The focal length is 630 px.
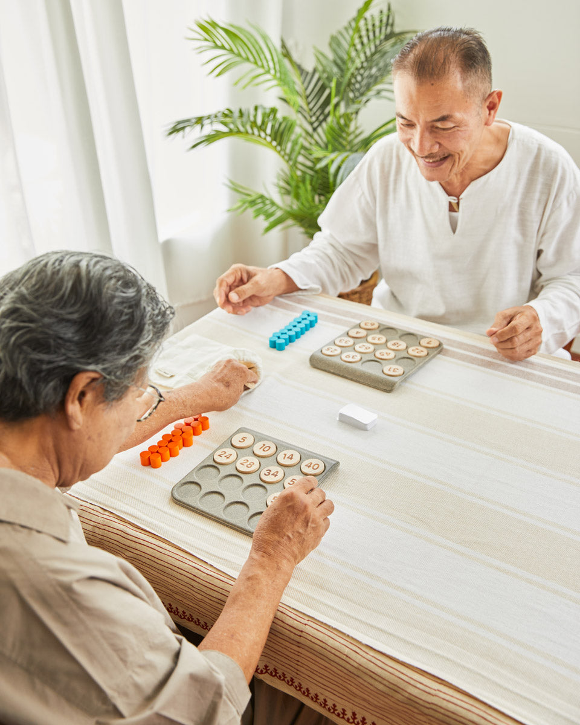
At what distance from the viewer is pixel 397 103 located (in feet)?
5.69

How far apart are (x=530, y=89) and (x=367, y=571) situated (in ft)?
8.53

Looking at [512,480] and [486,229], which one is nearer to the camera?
[512,480]

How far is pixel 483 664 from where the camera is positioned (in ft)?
2.92

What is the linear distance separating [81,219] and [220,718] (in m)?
2.15

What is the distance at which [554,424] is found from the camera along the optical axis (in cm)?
139

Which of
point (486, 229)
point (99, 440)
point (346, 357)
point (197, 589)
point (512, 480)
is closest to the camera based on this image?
point (99, 440)

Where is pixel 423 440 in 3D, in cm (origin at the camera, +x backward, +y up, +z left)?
(-133, -16, -28)

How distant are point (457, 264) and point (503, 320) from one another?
1.30ft

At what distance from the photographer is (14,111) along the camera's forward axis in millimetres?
2248

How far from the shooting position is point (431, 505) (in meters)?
1.16

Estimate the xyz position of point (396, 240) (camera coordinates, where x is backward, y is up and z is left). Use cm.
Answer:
(-205, 40, -34)

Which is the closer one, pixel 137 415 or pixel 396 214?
pixel 137 415

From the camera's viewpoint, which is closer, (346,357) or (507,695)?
(507,695)

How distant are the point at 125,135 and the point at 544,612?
235 cm

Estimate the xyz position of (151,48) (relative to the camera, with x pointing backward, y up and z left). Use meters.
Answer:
(-2.77, 1.37, 0.60)

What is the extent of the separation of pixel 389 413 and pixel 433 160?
30.9 inches

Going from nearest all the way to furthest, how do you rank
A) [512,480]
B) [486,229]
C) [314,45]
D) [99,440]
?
[99,440] → [512,480] → [486,229] → [314,45]

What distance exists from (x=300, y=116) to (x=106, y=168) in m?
1.35

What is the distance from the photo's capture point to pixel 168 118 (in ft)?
9.64

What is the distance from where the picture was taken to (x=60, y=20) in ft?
7.37

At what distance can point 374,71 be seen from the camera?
2.97 meters

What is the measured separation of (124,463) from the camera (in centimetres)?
127
